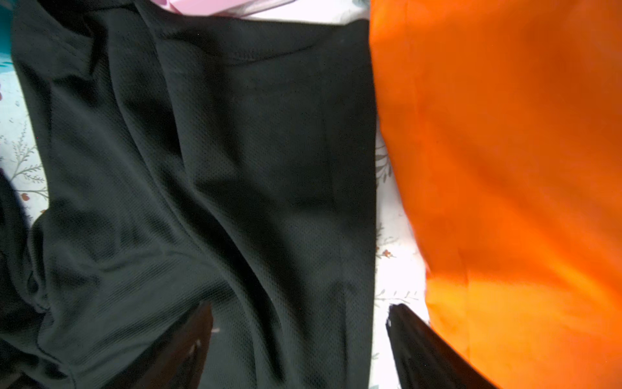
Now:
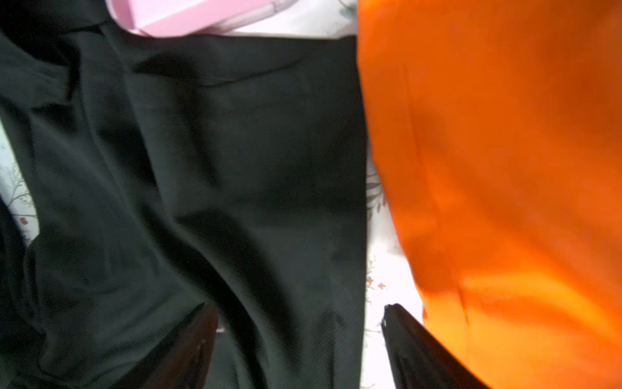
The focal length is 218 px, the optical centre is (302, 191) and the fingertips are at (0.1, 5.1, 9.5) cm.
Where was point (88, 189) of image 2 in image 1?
[105, 162]
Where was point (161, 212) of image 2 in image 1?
[183, 180]
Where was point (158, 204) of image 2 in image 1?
[180, 172]
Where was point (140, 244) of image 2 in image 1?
[155, 217]
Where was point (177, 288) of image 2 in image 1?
[191, 262]
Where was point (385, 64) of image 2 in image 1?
[394, 47]
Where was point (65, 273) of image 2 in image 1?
[74, 249]
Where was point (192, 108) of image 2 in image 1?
[216, 84]
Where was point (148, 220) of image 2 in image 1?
[170, 188]
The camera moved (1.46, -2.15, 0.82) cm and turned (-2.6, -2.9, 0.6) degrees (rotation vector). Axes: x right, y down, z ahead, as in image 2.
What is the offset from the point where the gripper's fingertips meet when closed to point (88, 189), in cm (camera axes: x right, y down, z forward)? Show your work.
In image 1: (105, 162)
Lens distortion: small
With the camera's turn undone = (105, 162) rotated by (2.6, 2.9, -0.6) degrees = (123, 155)
Disparity in x = 123 - 88 = 35 px
Pixels from centre = 123 - 302 = -179 px
Depth = (focal length · move right - pixels from centre · move ahead) / disparity = (218 · 1.46 - (-179) · 0.82) / 35 = (318.28 - (-146.78)) / 35 = 465.06 / 35 = 13.3 cm
Right of the camera = (x - centre x) · depth / focal length = (88 - 302) · 13.3 / 218 = -13.1 cm
Down from the camera = (y - centre y) · depth / focal length = (189 - 191) · 13.3 / 218 = -0.1 cm
Offset = (right, down, depth) - fingertips = (-13.1, -0.1, 13.3) - (0.1, 5.1, 9.5) = (-13.2, -5.2, 3.8) cm
Is that point where the fingertips would close? no
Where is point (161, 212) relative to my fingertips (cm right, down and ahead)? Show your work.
In image 1: (183, 180)
Lens distortion: small
With the camera's turn undone = (183, 180) rotated by (2.6, 2.9, -0.6) degrees = (196, 172)
Disparity in y = 172 - 212 = -40 px
Pixels from centre = 172 - 191 = -19 px
Depth = (focal length · move down - pixels from centre · move ahead) / disparity = (218 · (-2.15) - (-19) · 0.82) / (-40) = (-468.7 - (-15.58)) / (-40) = -453.12 / (-40) = 11.3 cm
Right of the camera = (x - centre x) · depth / focal length = (161 - 302) · 11.3 / 218 = -7.3 cm
Down from the camera = (y - centre y) · depth / focal length = (212 - 191) · 11.3 / 218 = 1.1 cm
Offset = (right, down, depth) - fingertips = (-7.3, 1.1, 11.3) - (0.1, 5.1, 9.5) = (-7.4, -4.0, 1.8) cm
Is that point where the fingertips would close? no
